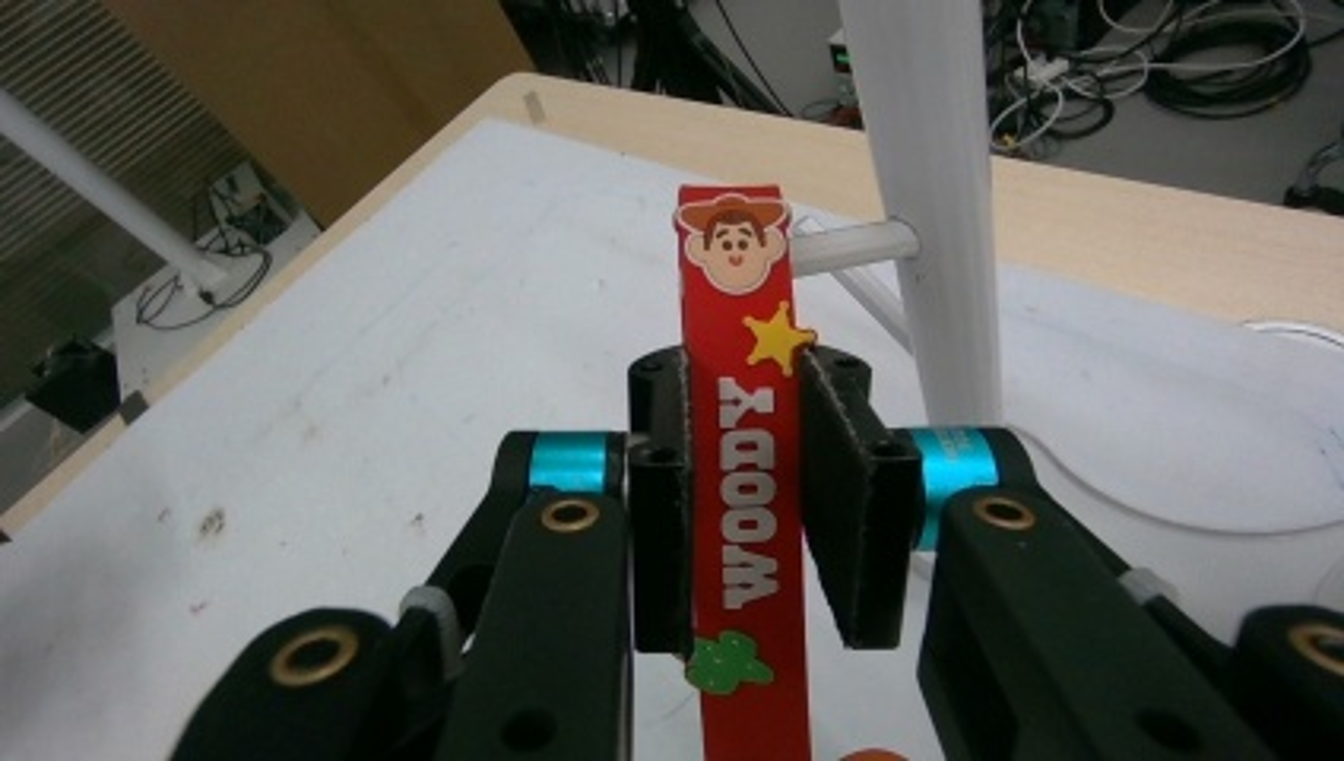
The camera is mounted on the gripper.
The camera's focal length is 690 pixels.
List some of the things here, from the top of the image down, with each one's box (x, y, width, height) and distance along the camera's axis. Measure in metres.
1. white pole: [840, 0, 162, 425]; 0.106 m
2. brown cardboard panel: [101, 0, 432, 225]; 1.633 m
3. black cable bundle: [1144, 3, 168, 117]; 1.165 m
4. white pole: [0, 89, 225, 203]; 1.843 m

